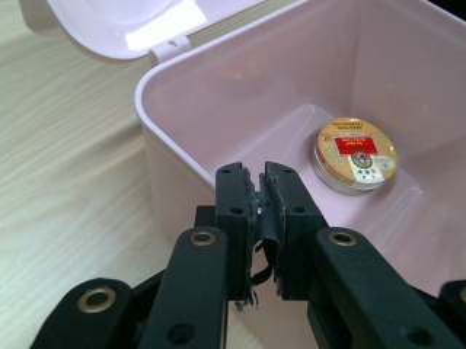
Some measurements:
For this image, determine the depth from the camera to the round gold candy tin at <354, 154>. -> Around 0.268 metres
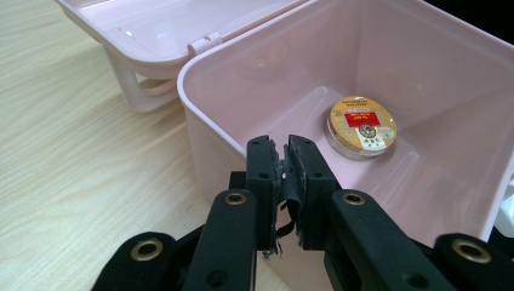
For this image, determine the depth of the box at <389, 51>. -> Around 0.254 metres
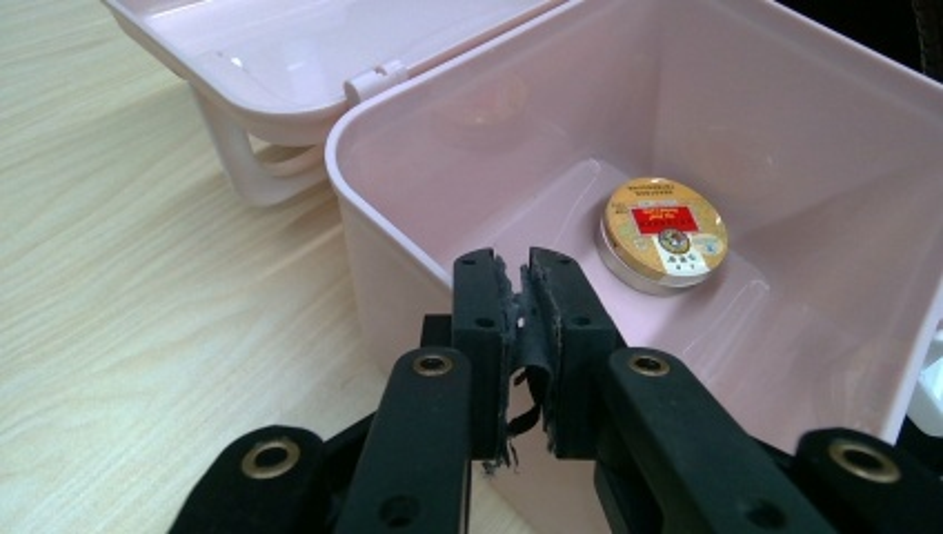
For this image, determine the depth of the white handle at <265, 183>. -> Around 0.245 metres
